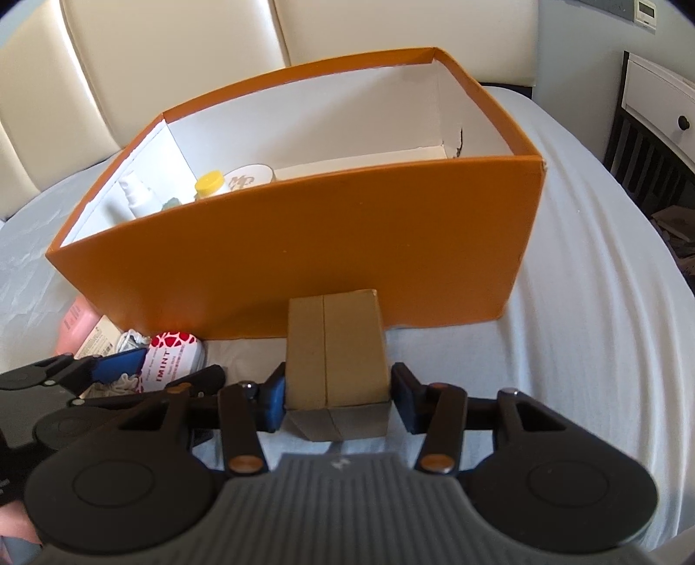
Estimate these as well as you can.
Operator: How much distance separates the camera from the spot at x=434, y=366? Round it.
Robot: 0.17 m.
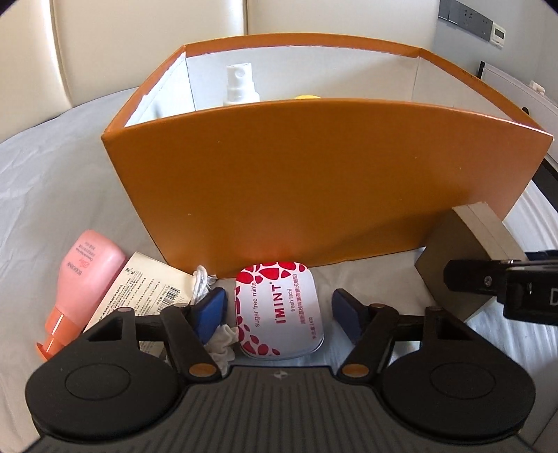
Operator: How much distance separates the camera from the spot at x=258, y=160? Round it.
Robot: 0.10 m.
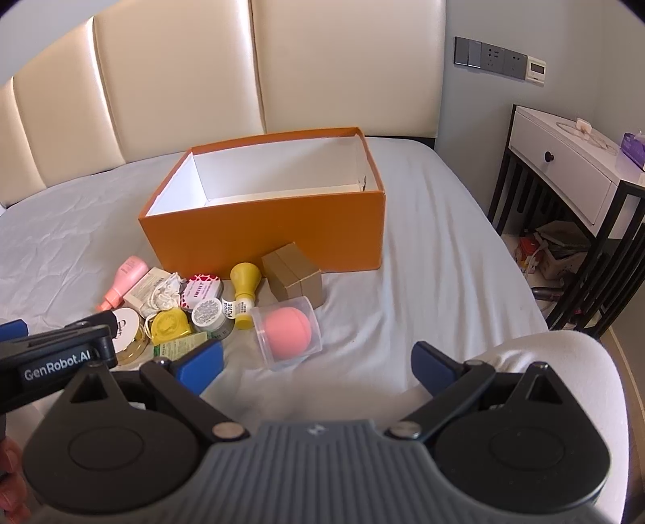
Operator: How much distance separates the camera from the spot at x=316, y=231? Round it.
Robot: 0.33 m.
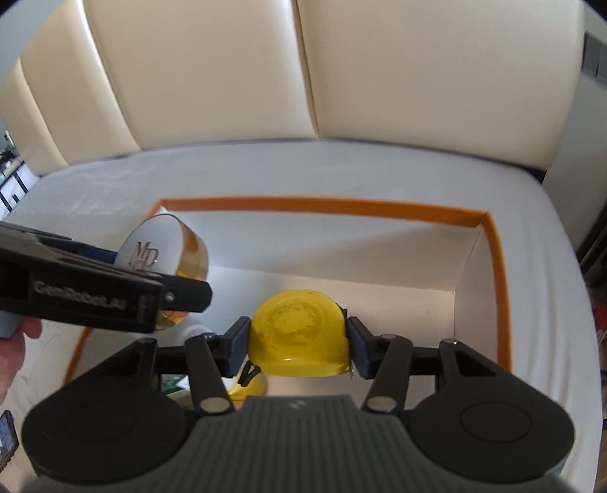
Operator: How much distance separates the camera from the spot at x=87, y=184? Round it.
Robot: 0.60 m.
